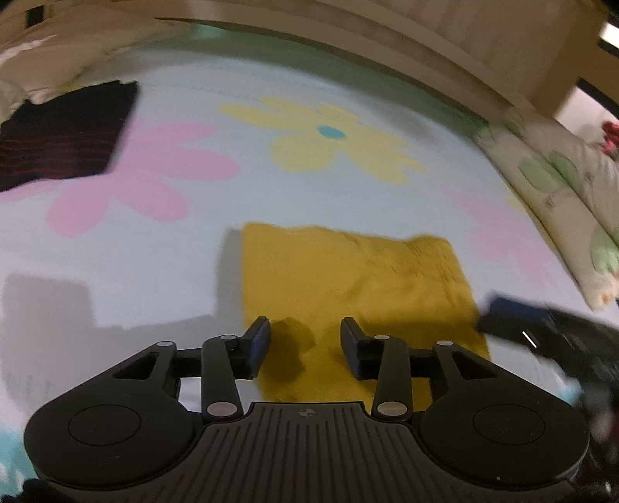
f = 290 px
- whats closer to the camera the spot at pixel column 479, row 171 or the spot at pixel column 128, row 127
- The spot at pixel column 128, row 127.
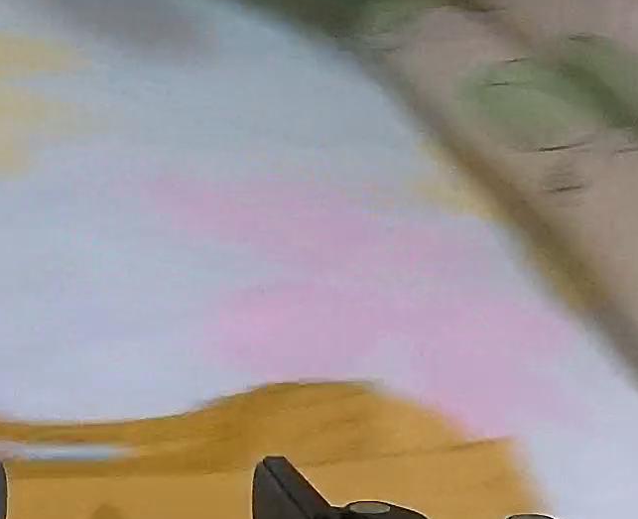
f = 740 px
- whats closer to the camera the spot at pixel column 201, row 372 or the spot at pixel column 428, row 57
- The spot at pixel column 201, row 372.
